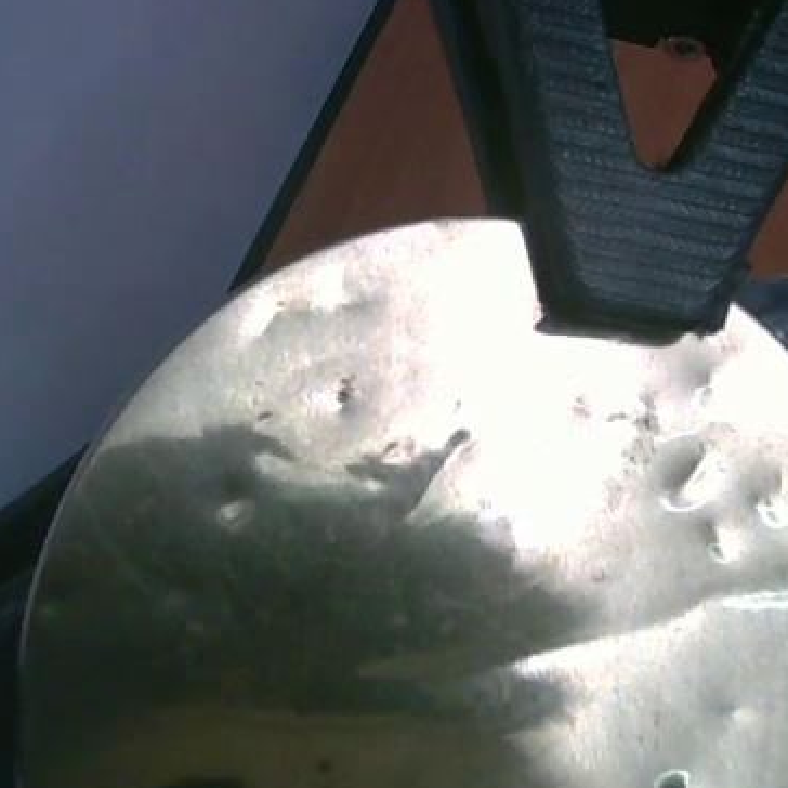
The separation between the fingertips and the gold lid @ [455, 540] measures 2.3 centimeters.
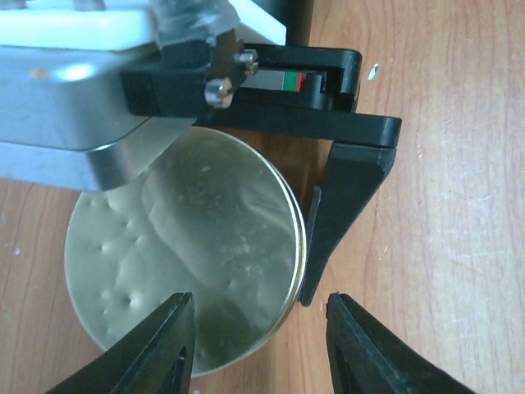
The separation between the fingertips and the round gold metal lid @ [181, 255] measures 3.6 centimeters.
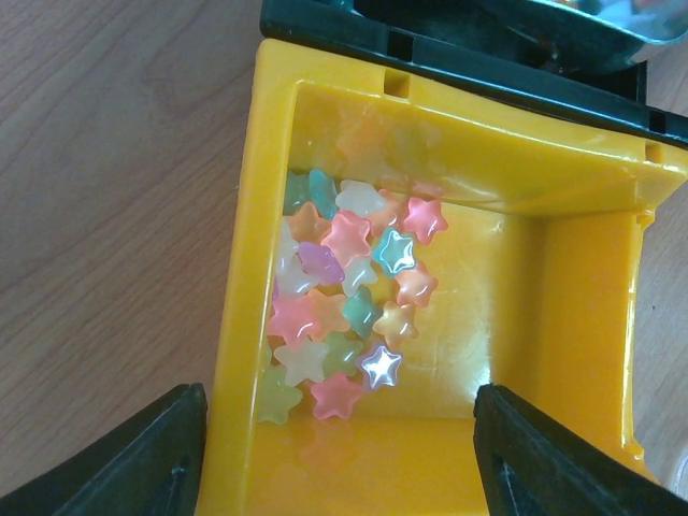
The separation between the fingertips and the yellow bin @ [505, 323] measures 13.5 centimeters.
